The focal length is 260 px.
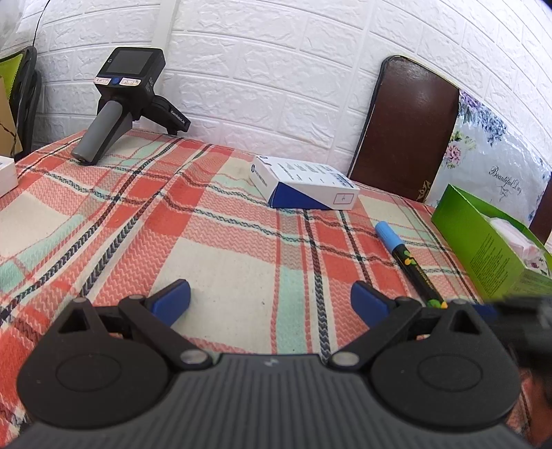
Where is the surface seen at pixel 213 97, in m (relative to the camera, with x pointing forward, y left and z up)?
(0.391, 0.093, 0.211)

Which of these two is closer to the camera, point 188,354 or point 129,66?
point 188,354

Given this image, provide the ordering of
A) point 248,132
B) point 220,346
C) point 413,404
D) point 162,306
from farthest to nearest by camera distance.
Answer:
point 248,132, point 220,346, point 162,306, point 413,404

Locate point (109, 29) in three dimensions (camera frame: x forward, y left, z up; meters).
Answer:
(0.306, 0.297, 0.360)

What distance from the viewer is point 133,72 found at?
0.841 feet

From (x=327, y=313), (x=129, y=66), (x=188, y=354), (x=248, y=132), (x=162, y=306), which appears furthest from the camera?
(x=248, y=132)

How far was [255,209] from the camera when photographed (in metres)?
0.247

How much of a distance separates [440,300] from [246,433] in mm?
203

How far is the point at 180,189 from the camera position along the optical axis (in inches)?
9.35

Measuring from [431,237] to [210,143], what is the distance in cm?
38.7

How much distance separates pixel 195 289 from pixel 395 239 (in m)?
0.201

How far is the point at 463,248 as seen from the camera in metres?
0.270

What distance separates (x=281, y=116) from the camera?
0.407m

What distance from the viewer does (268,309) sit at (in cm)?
15.3

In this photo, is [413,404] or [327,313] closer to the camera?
[413,404]

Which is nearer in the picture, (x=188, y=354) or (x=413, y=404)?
(x=413, y=404)

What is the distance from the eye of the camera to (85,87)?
361mm

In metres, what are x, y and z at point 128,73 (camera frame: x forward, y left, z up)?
(0.255, 0.181, 0.193)

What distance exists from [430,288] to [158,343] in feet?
0.707

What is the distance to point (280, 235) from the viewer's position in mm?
225

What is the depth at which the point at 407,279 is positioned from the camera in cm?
21.4

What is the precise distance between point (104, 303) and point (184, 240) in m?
0.079

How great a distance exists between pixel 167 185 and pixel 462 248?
14.35 inches
